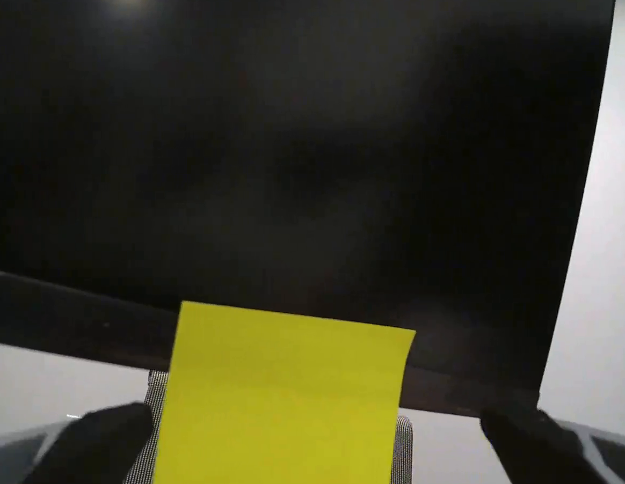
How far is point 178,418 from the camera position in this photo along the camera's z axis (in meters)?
0.120

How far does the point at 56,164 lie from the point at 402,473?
2.762 feet

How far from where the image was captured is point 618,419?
4.759 ft

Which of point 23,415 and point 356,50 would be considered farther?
point 23,415

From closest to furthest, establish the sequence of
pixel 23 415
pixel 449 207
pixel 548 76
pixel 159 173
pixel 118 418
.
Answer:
pixel 118 418
pixel 159 173
pixel 449 207
pixel 548 76
pixel 23 415

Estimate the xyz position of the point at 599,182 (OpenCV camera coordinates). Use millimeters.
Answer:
(1023, -220, 1799)

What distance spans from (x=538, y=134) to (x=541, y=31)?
4.0 cm

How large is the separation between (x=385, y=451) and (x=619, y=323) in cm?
169.3

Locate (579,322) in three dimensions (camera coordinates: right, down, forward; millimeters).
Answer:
(906, 267, 1703)

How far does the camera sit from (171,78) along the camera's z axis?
116mm

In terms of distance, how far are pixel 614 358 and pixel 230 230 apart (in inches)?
68.37

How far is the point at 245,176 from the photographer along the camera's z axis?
12.7 cm

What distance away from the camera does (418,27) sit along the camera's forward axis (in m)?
0.158

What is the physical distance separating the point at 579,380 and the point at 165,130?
1.836 metres

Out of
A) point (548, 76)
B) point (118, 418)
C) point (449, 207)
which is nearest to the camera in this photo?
point (118, 418)

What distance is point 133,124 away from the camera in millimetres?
111

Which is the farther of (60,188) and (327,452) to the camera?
(327,452)

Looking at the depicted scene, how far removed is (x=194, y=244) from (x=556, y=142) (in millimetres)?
154

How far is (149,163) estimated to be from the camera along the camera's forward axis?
0.114 metres

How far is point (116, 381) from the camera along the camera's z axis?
2093 millimetres

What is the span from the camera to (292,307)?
137mm

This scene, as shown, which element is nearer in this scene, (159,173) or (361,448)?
(159,173)

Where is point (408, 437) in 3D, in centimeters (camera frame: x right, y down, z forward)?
(16.1, 32.4, 84.6)
